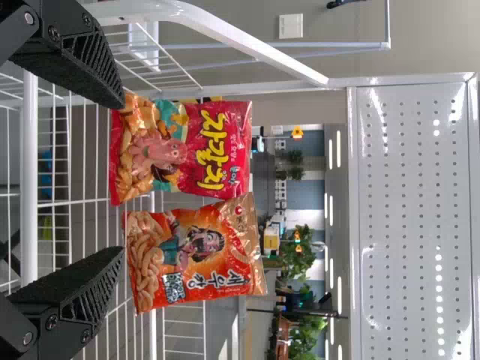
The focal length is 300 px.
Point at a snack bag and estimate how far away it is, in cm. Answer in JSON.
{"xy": [189, 255], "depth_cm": 45.4}
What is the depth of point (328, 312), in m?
5.809
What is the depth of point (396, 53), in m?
1.373
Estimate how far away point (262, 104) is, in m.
1.637
